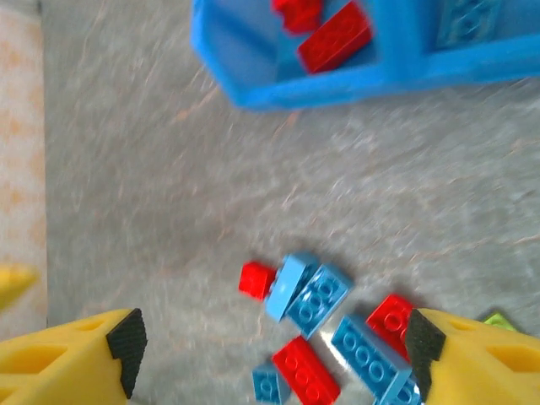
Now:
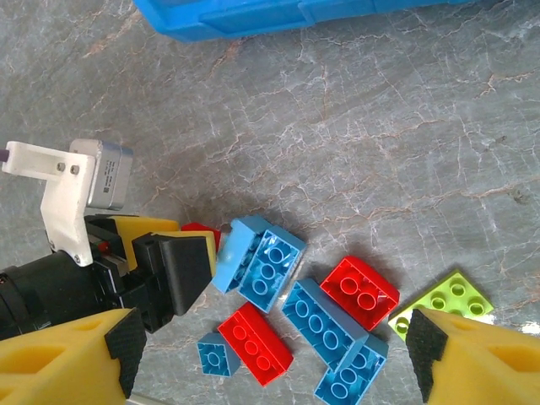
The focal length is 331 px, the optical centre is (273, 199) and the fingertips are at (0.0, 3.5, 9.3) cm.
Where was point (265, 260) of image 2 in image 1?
[314, 292]
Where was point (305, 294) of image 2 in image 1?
[352, 328]
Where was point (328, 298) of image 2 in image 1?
[373, 333]
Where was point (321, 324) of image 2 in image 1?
[367, 356]
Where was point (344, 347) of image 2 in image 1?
[389, 379]
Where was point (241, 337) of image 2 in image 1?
[292, 367]
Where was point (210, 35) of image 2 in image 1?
[275, 107]
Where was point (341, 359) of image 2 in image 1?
[386, 390]
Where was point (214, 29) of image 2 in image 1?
[279, 104]
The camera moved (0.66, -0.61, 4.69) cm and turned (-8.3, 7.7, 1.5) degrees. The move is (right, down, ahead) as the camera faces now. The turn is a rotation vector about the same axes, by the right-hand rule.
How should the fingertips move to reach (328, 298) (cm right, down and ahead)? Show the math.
In image 1: (373, 333)
Lens distortion: small
With the camera's turn undone = (373, 333) rotated by (8.3, -7.7, -1.5) degrees = (325, 275)
Parallax in y = 275 - 298 = -23 px
Pixels from centre = 275 - 199 = 76 px
Depth = (focal length * move down - pixels from centre * move ahead) / parallax = (331 * (-0.61) - 76 * 4.69) / (-23) = (-201.91 - 356.44) / (-23) = -558.35 / (-23) = 24.3 cm
Right of the camera = (x - centre x) * depth / focal length = (328 - 273) * 24.3 / 331 = 4.0 cm
Down from the camera = (y - centre y) * depth / focal length = (298 - 199) * 24.3 / 331 = 7.3 cm
From the fingertips = (right, down, depth) - fingertips = (4.0, 7.3, 24.3) - (0.0, 3.5, 9.3) = (4.0, 3.8, 15.0) cm
Would the fingertips close on that exact spot? no
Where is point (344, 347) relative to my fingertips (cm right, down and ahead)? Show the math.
In image 1: (389, 379)
Lens distortion: small
With the camera's turn undone = (389, 379) rotated by (8.3, -7.7, -1.5) degrees = (339, 314)
Parallax in y = 314 - 347 = -33 px
Pixels from centre = 314 - 199 = 115 px
Depth = (focal length * move down - pixels from centre * move ahead) / parallax = (331 * (-0.61) - 115 * 4.69) / (-33) = (-201.91 - 539.35) / (-33) = -741.26 / (-33) = 22.5 cm
Right of the camera = (x - centre x) * depth / focal length = (344 - 273) * 22.5 / 331 = 4.8 cm
Down from the camera = (y - centre y) * depth / focal length = (347 - 199) * 22.5 / 331 = 10.1 cm
From the fingertips = (right, down, depth) - fingertips = (4.8, 10.1, 22.5) - (0.0, 3.5, 9.3) = (4.8, 6.6, 13.2) cm
Would the fingertips close on that exact spot? no
